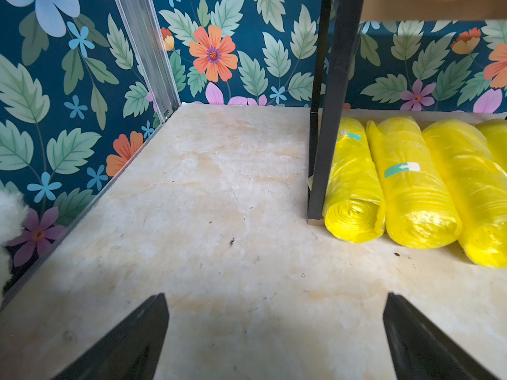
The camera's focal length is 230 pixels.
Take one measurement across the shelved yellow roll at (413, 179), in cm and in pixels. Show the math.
Physical size ≈ 13.7 cm
Endpoints: (401, 117), (428, 248)
Apparent size = √((428 − 401)² + (248 − 117)²) = 134 px
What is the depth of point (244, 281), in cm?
19.3
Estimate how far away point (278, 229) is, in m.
0.230
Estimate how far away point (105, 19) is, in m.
0.342
